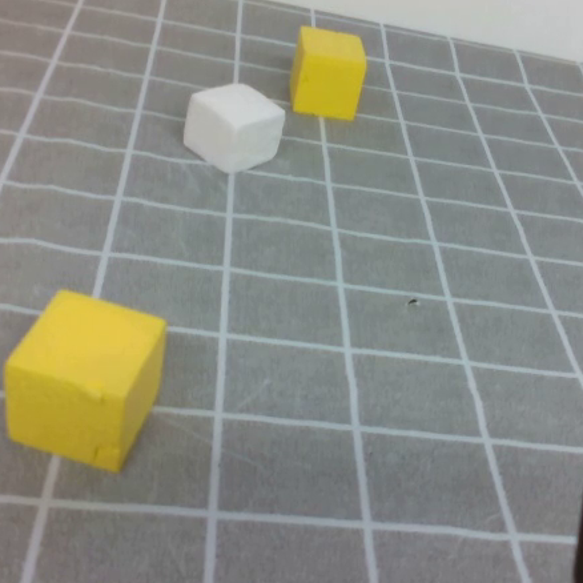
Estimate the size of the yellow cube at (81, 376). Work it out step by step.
Actual size ≈ 4.9 cm
Endpoints: (57, 454), (105, 302)
Size in pixels = √((105 − 57)² + (454 − 302)²) = 159 px
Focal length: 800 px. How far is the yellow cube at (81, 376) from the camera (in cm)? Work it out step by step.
Distance = focal length × actual size / size in pixels = 800 × 4.9 / 159 = 24.7 cm
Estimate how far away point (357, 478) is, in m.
0.27
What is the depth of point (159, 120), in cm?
41.5
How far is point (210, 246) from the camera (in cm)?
34.4
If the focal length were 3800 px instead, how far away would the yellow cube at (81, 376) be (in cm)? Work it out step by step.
Distance = focal length × actual size / size in pixels = 3800 × 4.9 / 159 = 117.1 cm
